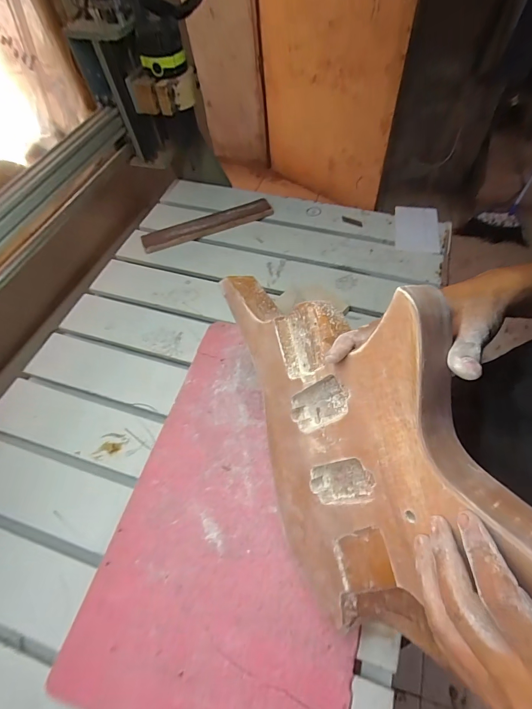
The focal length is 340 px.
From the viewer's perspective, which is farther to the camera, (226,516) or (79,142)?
(79,142)

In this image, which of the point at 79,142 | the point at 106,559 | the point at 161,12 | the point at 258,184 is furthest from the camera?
the point at 258,184

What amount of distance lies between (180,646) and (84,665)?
0.110 m

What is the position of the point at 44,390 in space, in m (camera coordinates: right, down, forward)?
(-0.383, 0.064, 0.618)

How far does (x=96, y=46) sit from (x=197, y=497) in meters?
0.760

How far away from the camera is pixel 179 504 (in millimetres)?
486

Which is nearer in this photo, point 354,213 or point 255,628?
point 255,628

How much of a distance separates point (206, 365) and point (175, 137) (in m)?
0.494

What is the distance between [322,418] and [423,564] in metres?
0.158

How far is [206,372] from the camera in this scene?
0.595 m

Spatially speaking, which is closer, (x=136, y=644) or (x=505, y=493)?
(x=505, y=493)

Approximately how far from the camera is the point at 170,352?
2.097 feet

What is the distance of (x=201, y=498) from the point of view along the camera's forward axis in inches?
19.18

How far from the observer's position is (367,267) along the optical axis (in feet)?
2.334

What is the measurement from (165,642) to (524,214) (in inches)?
89.85

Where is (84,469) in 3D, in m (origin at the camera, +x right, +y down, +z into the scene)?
(-0.274, 0.175, 0.535)

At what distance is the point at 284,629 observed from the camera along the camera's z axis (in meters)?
0.402

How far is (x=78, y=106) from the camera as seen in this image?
0.890 m

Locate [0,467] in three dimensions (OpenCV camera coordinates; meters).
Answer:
(-0.405, 0.174, 0.547)

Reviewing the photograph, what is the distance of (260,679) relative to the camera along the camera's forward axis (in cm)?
38.0

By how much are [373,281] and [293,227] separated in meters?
0.239

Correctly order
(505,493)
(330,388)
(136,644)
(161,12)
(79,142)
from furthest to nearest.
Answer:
(79,142) → (161,12) → (136,644) → (330,388) → (505,493)

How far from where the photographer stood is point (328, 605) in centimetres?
36.0
